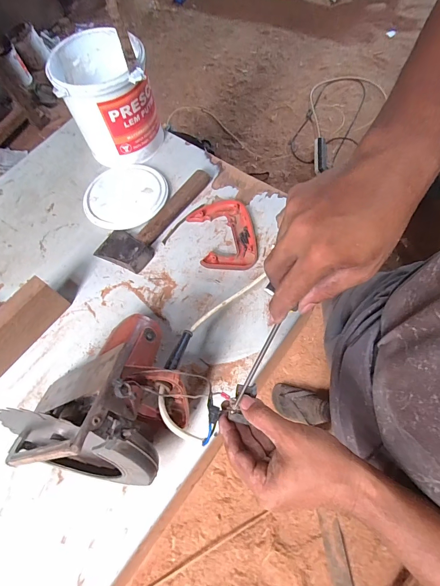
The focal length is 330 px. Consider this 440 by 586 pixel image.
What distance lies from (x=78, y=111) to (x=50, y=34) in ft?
6.12

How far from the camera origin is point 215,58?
6.166ft

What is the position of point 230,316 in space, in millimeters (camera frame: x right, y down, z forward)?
(18, 43, 578)

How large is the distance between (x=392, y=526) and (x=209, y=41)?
2343 millimetres

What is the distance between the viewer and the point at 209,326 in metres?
0.57

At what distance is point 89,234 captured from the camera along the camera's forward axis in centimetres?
66.8

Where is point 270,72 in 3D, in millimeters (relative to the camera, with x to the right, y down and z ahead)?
(287, -1250, 1850)

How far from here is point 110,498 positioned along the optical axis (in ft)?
1.56

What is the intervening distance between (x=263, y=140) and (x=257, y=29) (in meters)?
0.91

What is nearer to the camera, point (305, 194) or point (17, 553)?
point (305, 194)

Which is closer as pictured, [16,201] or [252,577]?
[16,201]

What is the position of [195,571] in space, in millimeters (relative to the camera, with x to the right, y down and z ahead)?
(-77, 878, 1029)

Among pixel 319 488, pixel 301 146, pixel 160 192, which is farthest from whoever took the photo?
pixel 301 146

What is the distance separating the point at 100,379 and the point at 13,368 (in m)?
0.30

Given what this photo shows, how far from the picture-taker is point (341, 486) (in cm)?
28.8

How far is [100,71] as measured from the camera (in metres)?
0.69

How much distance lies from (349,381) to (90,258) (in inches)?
20.29

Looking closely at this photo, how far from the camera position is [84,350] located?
0.57 metres

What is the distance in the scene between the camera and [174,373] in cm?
39.2

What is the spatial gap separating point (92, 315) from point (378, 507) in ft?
1.66

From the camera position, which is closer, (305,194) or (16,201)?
(305,194)

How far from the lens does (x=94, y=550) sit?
0.45m

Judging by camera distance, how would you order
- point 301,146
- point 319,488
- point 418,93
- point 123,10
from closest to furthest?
point 418,93
point 319,488
point 301,146
point 123,10
